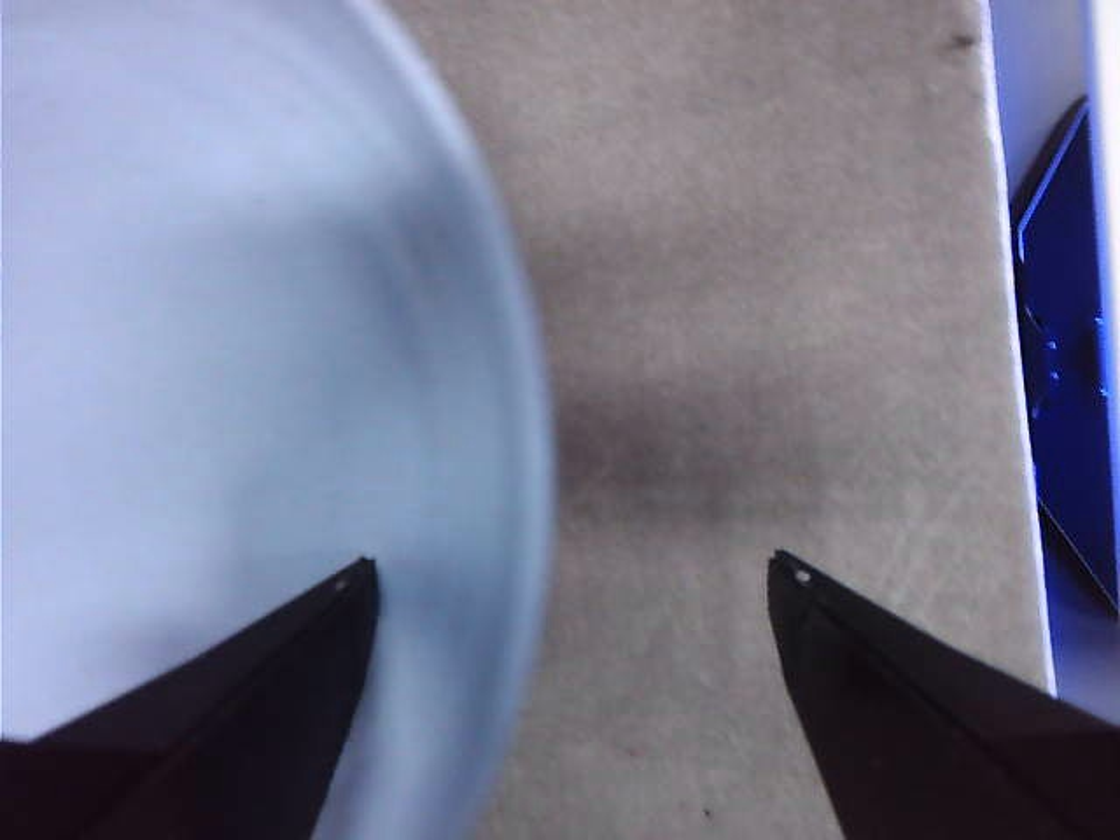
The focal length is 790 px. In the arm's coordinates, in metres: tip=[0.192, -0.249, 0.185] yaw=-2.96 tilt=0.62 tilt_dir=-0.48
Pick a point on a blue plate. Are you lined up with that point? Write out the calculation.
Blue plate: pixel (212, 387)
Spot straight below the gripper: (816, 498)
Error right in the picture ≈ -0.079 m
Error up in the picture ≈ 0.035 m
Picture right, in the arm's axes = (cos(yaw), sin(yaw)) = (cos(-2.96), sin(-2.96)) = (-0.984, -0.181)
Picture up, in the arm's axes = (-sin(yaw), cos(yaw)) = (0.181, -0.984)
Move = error right * picture right + error up * picture up = -0.079 * (-0.984, -0.181) + 0.035 * (0.181, -0.984) = (0.084, -0.020) m
Goal = tip + move = (0.192, -0.249) + (0.084, -0.020) = (0.276, -0.269) m
Length of the move = sqrt(0.084^2 + (-0.020)^2) = 0.086 m
Lined up (within 0.02 m)? 0.086 >= 0.02, so no
